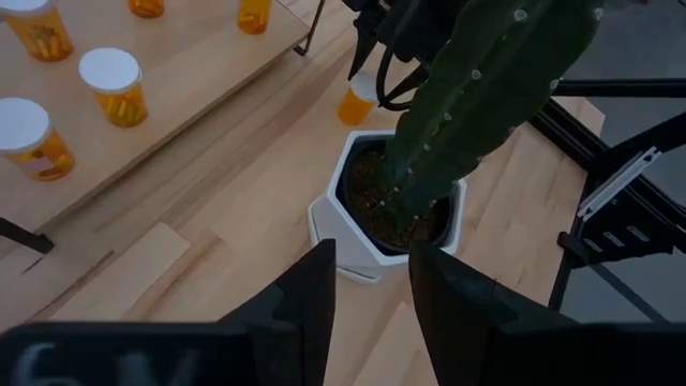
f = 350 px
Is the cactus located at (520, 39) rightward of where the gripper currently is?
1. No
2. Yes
2
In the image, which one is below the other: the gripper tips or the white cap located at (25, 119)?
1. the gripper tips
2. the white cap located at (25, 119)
1
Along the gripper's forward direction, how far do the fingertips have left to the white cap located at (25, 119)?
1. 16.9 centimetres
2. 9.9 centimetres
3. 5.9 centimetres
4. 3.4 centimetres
1
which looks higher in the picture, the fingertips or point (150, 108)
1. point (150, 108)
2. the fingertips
1
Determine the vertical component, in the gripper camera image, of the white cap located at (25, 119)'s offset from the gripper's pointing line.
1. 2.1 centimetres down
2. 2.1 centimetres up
2
